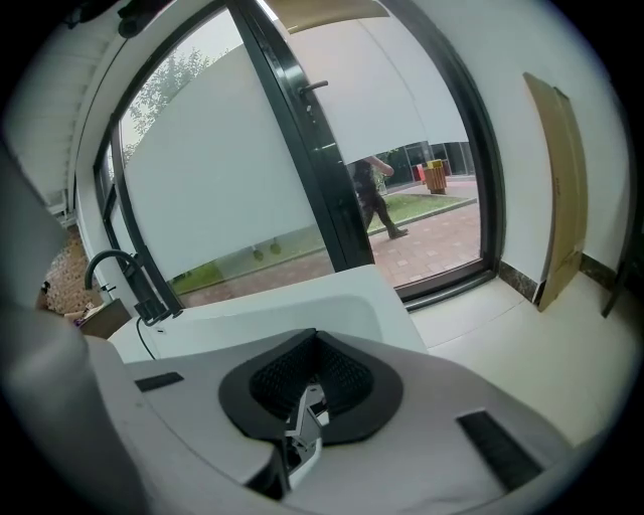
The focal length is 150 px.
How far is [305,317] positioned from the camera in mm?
233

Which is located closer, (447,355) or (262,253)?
(447,355)

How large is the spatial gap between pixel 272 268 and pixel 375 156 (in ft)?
2.412

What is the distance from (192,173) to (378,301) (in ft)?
3.363

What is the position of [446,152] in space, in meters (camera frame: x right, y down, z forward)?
(0.588, -0.491, 0.498)

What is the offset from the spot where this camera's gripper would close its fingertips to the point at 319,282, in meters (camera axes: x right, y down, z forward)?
(0.006, -0.010, 0.159)

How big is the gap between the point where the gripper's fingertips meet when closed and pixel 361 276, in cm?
15.4

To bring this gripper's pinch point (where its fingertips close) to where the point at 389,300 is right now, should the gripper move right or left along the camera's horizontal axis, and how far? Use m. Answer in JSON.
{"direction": "right", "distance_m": 0.095}

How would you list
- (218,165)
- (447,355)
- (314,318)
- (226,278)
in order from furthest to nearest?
(226,278), (218,165), (447,355), (314,318)

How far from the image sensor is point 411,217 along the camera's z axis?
69.7cm

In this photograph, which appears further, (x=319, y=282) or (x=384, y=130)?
(x=384, y=130)

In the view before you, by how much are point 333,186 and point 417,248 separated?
1.884 ft

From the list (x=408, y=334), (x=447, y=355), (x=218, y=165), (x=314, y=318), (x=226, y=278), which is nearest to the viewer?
(x=408, y=334)

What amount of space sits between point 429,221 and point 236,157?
3.321ft

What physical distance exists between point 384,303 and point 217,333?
34.7 cm

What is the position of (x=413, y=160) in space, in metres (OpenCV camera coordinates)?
(0.413, -0.432, 0.543)

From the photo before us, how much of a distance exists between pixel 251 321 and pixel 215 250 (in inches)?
29.19

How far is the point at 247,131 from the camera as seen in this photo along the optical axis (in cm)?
52.9

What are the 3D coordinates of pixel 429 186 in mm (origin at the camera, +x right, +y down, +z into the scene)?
(545, -355, 621)

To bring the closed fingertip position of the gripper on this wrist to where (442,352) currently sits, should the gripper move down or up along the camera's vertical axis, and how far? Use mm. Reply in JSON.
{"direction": "down", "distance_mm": 333}

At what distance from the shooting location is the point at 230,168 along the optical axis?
0.603 meters

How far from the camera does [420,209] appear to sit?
67.9cm

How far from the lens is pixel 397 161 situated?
0.549 meters

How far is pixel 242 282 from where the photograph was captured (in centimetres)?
87.4

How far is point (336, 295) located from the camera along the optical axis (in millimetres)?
221

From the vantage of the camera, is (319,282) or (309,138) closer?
(319,282)

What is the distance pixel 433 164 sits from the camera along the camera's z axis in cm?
54.9
